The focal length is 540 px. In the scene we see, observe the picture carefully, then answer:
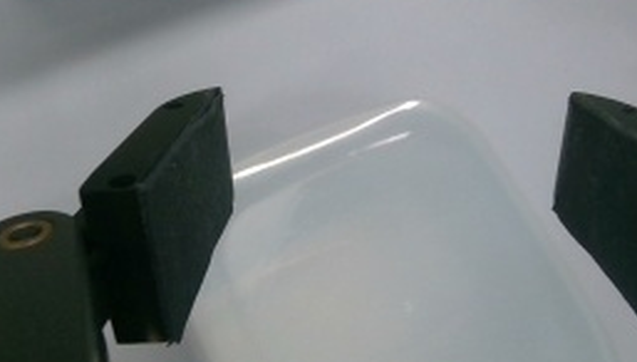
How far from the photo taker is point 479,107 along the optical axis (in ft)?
0.88

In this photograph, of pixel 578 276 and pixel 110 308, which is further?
pixel 578 276

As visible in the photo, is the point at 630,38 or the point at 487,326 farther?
the point at 630,38

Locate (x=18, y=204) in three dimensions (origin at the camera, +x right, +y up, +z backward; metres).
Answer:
(-0.111, -0.008, -0.210)

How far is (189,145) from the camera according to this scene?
0.297 feet

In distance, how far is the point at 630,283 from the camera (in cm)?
8.7

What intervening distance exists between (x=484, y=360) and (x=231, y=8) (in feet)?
0.64

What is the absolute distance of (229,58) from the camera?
25.0 centimetres

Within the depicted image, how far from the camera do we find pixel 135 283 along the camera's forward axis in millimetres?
80

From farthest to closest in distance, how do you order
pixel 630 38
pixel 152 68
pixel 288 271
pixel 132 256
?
pixel 630 38, pixel 152 68, pixel 288 271, pixel 132 256

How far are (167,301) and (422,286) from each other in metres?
0.14

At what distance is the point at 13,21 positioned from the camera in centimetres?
23.6

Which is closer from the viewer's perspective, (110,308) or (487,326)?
(110,308)

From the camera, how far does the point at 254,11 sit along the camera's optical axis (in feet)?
0.86

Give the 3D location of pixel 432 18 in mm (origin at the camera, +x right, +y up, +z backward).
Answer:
(62, 89, -284)

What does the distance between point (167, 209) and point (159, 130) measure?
16 millimetres

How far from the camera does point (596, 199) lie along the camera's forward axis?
0.312 ft

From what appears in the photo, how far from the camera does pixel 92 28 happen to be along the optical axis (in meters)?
0.24

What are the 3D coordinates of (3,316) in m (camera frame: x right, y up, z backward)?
(-0.034, -0.015, -0.063)

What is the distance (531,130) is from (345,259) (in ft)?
0.43

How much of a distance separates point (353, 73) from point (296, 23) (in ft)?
0.12

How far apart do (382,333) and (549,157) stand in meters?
0.13

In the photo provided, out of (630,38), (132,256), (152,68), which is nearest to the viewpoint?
(132,256)
